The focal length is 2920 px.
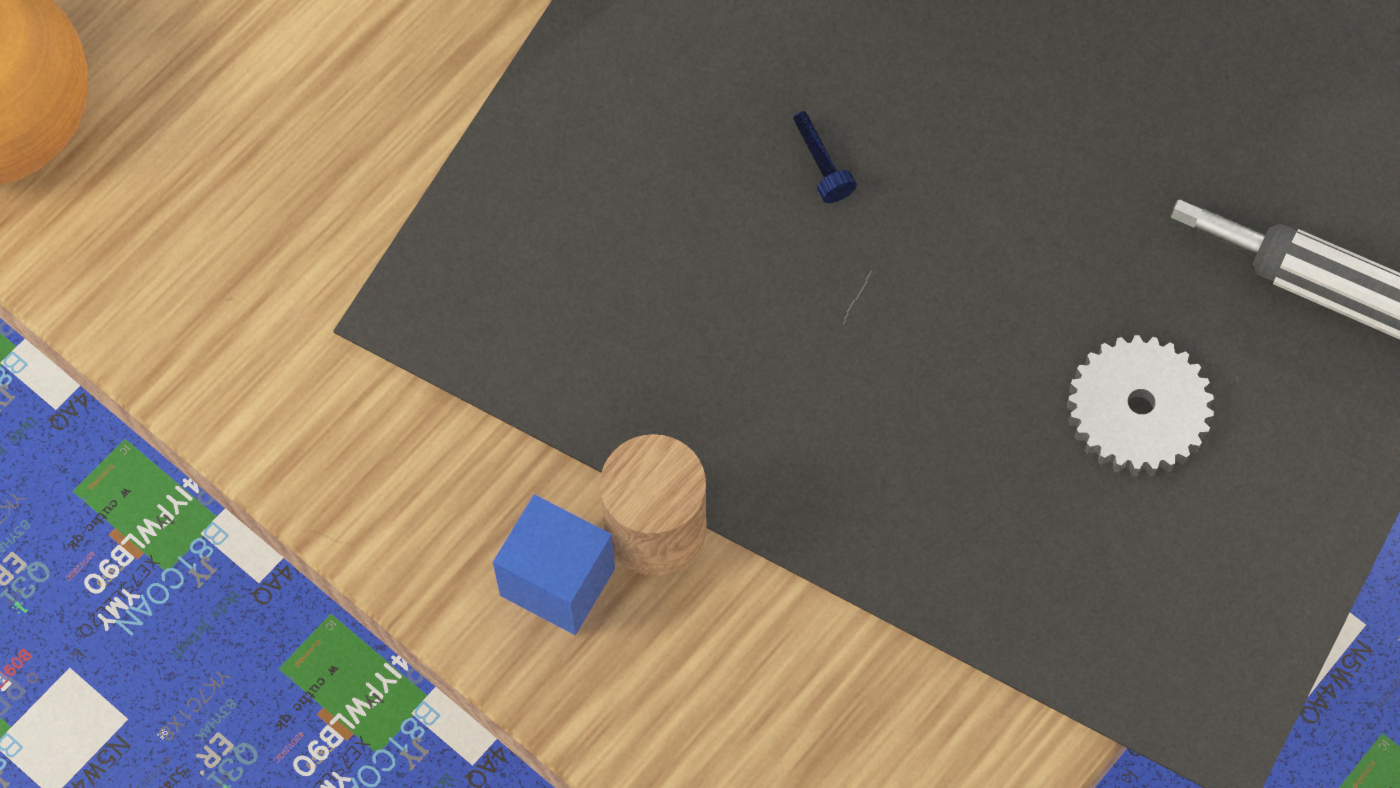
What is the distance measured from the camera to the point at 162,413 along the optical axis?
1.08 m

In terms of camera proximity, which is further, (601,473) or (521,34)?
(521,34)

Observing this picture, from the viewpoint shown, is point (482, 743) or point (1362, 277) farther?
point (482, 743)

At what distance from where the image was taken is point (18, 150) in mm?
1077

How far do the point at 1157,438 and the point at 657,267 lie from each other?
19.8 centimetres

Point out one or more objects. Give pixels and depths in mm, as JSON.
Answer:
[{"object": "cylinder", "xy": [654, 504], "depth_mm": 1020}, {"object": "block", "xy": [554, 564], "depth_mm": 1022}]

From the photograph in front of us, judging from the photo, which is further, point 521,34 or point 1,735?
point 1,735

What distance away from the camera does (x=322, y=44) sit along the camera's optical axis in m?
1.15

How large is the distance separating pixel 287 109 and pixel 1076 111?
30.6 cm

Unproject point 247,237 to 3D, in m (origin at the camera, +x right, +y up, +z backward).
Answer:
(-0.173, 0.060, -1.113)

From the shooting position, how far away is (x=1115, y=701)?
1038mm

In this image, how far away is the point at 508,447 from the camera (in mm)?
1079

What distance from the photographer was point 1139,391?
107.8 cm

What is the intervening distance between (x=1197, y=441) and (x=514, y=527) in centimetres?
25.3

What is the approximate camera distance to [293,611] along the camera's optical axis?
169.2 cm

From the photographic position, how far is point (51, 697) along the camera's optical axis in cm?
167.4

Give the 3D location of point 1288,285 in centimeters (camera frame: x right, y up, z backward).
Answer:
(21.9, 4.0, -108.7)

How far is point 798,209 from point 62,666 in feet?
2.40
